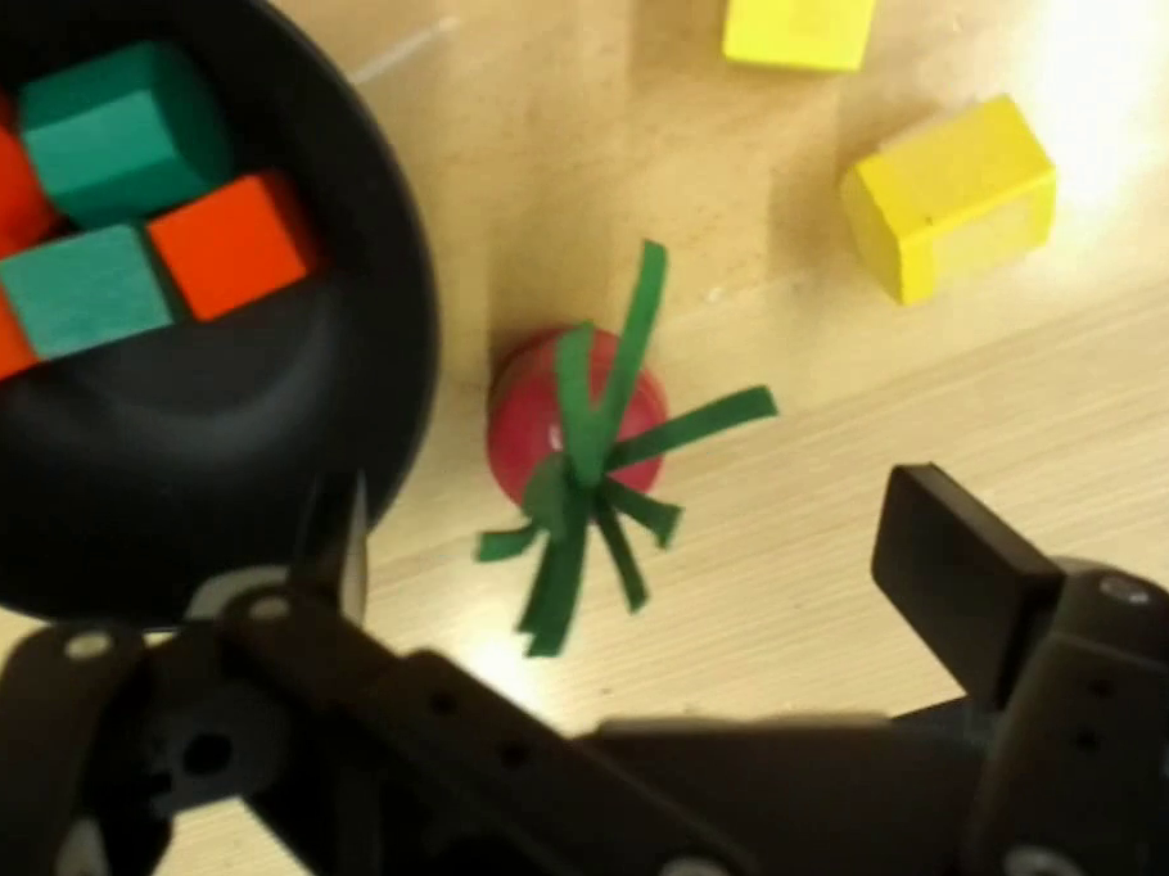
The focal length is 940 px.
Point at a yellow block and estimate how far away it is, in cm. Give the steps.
Location: (951, 197)
Endpoints: (921, 128), (984, 270)
Span in the image = √((984 - 921)² + (270 - 128)²) = 155 px
True span ≈ 4.2 cm
Distance from the camera = focal length × true span / span in the image = 940 × 4.2 / 155 = 25.5 cm
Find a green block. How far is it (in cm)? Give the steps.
Location: (123, 126)
Endpoints: (36, 170), (214, 103)
Span in the image = √((214 - 36)² + (170 - 103)²) = 190 px
True span ≈ 4.7 cm
Distance from the camera = focal length × true span / span in the image = 940 × 4.7 / 190 = 23.3 cm
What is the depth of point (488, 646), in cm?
33.3
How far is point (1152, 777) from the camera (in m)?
0.078
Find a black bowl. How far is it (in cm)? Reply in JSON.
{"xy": [100, 483], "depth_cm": 29.7}
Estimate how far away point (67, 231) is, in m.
0.262
